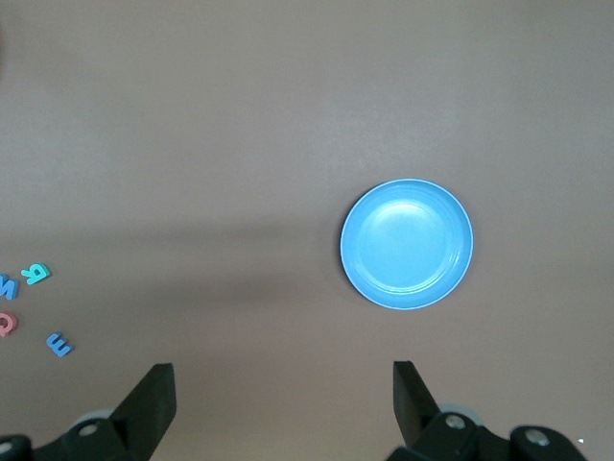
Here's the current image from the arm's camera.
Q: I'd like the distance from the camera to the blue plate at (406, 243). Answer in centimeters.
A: Maybe 56.5 centimeters.
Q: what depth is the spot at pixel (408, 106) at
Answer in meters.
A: I'd estimate 0.543 meters.
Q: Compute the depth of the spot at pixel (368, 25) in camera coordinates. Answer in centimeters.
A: Somewhere near 52.8 centimeters.
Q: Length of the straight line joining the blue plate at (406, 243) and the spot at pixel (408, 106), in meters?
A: Roughly 0.203 meters in a straight line.
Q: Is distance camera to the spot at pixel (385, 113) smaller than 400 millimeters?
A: No
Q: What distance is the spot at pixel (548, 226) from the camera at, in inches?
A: That's 22.2 inches.
